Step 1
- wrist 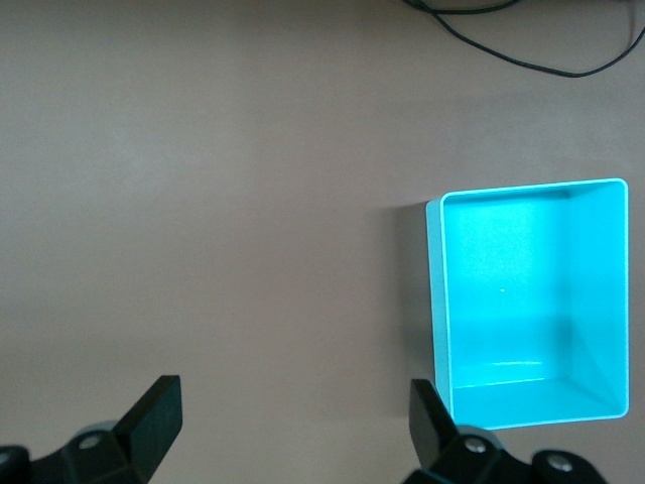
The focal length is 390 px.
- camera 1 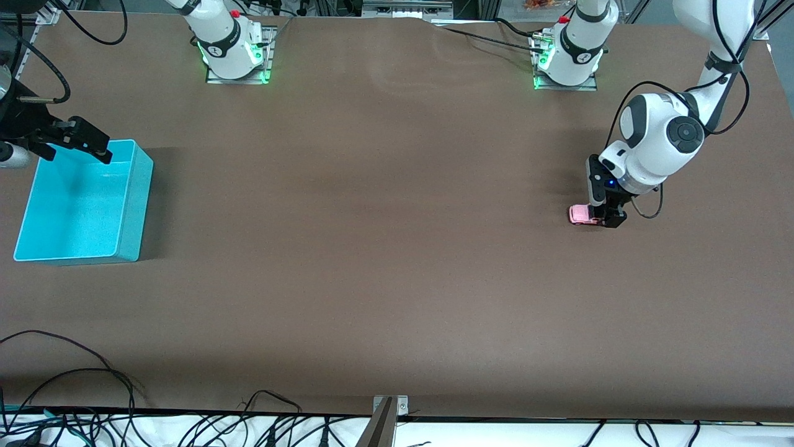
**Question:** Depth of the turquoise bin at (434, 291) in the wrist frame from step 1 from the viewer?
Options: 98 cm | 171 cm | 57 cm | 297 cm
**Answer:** 57 cm

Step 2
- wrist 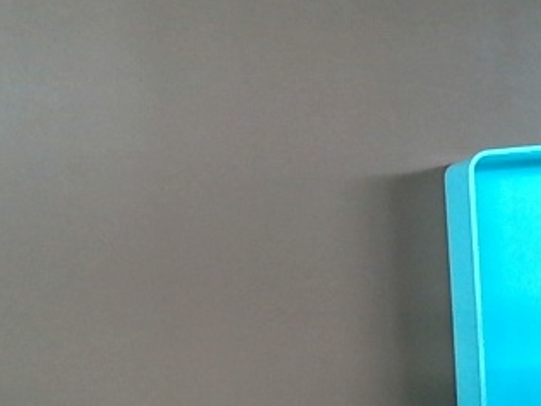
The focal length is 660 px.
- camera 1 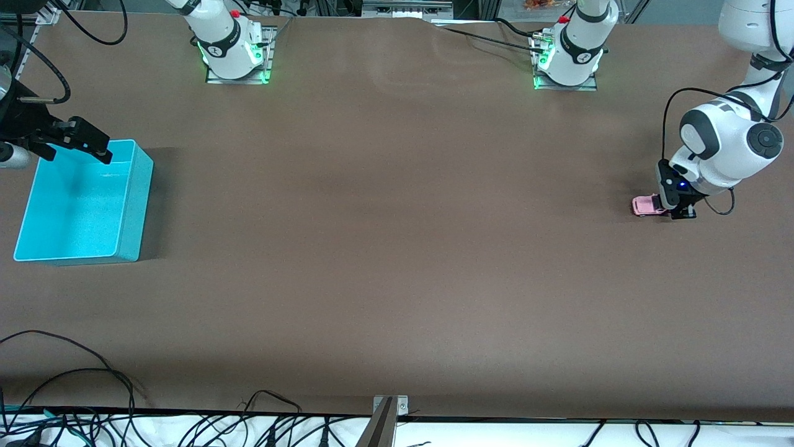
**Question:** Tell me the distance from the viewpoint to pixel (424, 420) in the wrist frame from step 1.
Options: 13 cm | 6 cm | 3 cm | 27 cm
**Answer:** 13 cm

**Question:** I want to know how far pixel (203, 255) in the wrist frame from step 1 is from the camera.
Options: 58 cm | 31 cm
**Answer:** 58 cm

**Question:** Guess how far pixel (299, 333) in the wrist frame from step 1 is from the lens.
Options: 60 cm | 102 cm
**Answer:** 60 cm

